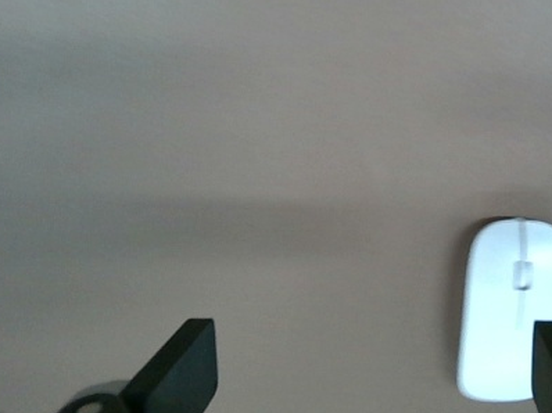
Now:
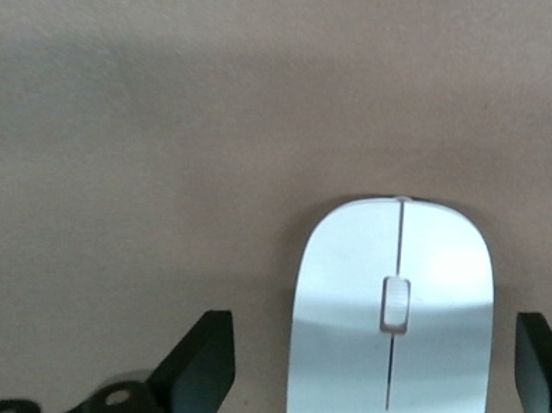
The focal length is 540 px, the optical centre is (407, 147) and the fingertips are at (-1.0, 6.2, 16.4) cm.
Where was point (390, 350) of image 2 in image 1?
[519, 299]
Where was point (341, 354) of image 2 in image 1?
[492, 302]
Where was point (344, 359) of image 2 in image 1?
[493, 303]
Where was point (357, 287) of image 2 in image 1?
[501, 266]
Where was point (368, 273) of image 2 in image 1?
[506, 258]
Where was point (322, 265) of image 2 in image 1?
[482, 255]
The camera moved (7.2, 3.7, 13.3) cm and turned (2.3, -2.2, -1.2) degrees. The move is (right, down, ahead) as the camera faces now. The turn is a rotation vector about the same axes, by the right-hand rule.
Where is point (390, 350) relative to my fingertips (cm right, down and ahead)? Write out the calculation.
Match in image 1: (519, 299)
Lens distortion: small
Corrected for the turn = (519, 299) rotated by (-2.3, 2.2, 1.2) degrees = (539, 327)
Parallax in x = 539 − 390 = 149 px
Pixels from centre = 539 − 407 = 132 px
Depth = (focal length × move right − pixels from centre × move ahead) ÷ parallax = (540 × 7.2 − 132 × 13.3) ÷ 149 = (3888 − 1755.6) ÷ 149 = 2132.4 ÷ 149 = 14.3 cm
Right of the camera = (x − centre x) × depth ÷ focal length = (390 − 407) × 14.3 ÷ 540 = -0.5 cm
Down from the camera = (y − centre y) × depth ÷ focal length = (350 − 147) × 14.3 ÷ 540 = 5.4 cm
From the fingertips = (right, down, depth) − fingertips = (-0.5, 5.4, 14.3) − (-1.0, 6.2, 16.4) = (0.5, -0.8, -2.1) cm
If I closed now, would that point be between the fingertips? yes
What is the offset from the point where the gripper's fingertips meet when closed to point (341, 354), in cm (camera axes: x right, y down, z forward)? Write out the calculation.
Match in image 1: (492, 302)
Lens distortion: small
Corrected for the turn = (492, 302) rotated by (-2.3, 2.2, 1.2) degrees = (511, 329)
Parallax in x = 511 − 341 = 170 px
Pixels from centre = 511 − 407 = 104 px
Depth = (focal length × move right − pixels from centre × move ahead) ÷ parallax = (540 × 7.2 − 104 × 13.3) ÷ 170 = (3888 − 1383.2) ÷ 170 = 2504.8 ÷ 170 = 14.7 cm
Right of the camera = (x − centre x) × depth ÷ focal length = (341 − 407) × 14.7 ÷ 540 = -1.8 cm
Down from the camera = (y − centre y) × depth ÷ focal length = (354 − 147) × 14.7 ÷ 540 = 5.6 cm
From the fingertips = (right, down, depth) − fingertips = (-1.8, 5.6, 14.7) − (-1.0, 6.2, 16.4) = (-0.8, -0.6, -1.7) cm
If I closed now, would that point be between the fingertips? yes
